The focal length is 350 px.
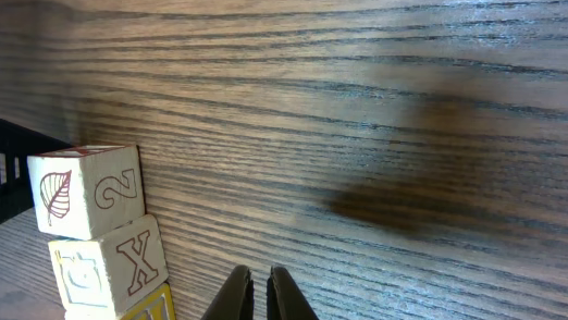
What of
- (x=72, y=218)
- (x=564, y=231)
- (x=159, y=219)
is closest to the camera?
(x=564, y=231)

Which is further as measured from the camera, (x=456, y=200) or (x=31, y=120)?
(x=31, y=120)

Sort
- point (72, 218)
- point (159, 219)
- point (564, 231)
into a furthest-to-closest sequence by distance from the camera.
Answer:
point (159, 219)
point (72, 218)
point (564, 231)

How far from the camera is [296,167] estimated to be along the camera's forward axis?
0.119m

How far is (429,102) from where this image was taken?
0.101 meters

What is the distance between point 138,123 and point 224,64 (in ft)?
0.154

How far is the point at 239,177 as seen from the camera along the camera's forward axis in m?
0.128

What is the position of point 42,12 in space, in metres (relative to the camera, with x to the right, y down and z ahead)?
(-0.108, -0.066, 0.149)

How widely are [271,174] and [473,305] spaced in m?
0.072

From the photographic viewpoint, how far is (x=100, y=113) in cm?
14.7

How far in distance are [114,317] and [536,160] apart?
141 mm

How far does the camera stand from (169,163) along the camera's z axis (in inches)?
5.45

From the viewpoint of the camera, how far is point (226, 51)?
12.0 cm

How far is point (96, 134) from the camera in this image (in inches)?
5.92

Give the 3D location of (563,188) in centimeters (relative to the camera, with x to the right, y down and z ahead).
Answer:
(7.0, 0.7, 9.4)

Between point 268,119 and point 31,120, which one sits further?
point 31,120

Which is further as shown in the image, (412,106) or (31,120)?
(31,120)

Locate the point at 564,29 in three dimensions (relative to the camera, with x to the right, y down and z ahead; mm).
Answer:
(66, -31, 88)

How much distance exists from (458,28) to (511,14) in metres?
0.012

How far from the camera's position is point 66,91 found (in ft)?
0.499

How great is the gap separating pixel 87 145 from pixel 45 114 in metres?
0.032

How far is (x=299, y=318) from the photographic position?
6.6 centimetres

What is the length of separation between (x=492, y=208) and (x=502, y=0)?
2.12 inches
